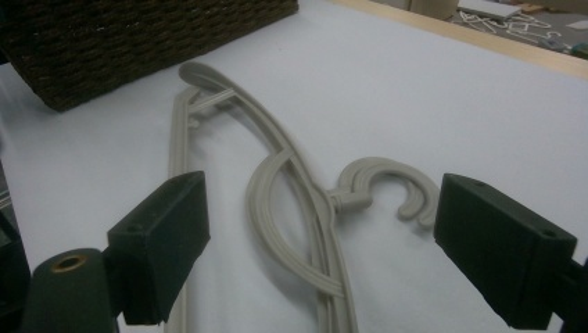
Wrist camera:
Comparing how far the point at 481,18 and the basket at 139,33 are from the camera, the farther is the point at 481,18.
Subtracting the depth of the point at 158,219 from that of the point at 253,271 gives 13 cm.
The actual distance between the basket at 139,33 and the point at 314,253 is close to 32 cm.
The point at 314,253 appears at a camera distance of 20 cm.
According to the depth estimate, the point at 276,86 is 34 cm from the camera.
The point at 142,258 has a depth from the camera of 6 cm.
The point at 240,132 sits 29 cm from the camera.
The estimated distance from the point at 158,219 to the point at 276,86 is 29 cm.
